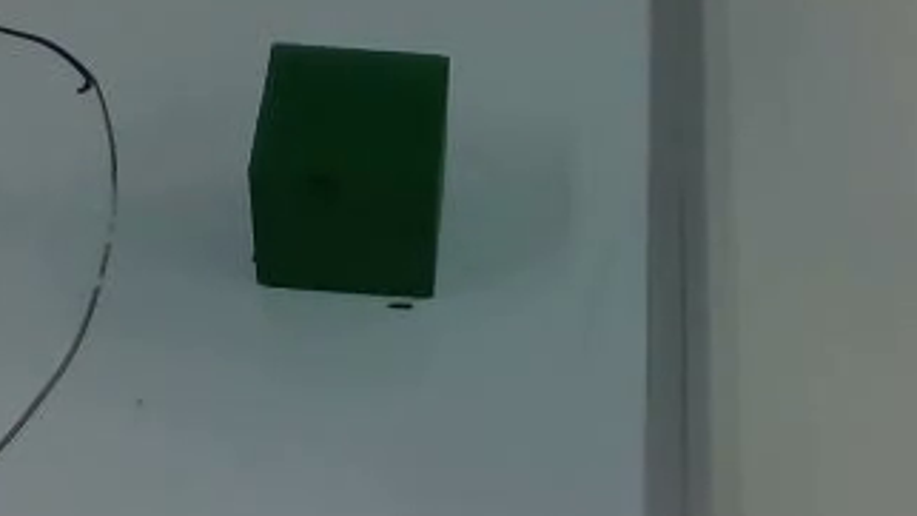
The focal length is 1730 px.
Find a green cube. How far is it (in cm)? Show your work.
Pixel: (348, 163)
Edges: (337, 292), (355, 50)
Apparent size = sqrt((355 - 337)**2 + (292 - 50)**2) = 243 px
True size ~ 6.7 cm
Distance = focal length * true size / apparent size = 1730 * 6.7 / 243 = 47.7 cm
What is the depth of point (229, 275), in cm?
49.5
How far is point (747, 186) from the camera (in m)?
0.520
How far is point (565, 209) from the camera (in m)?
0.511
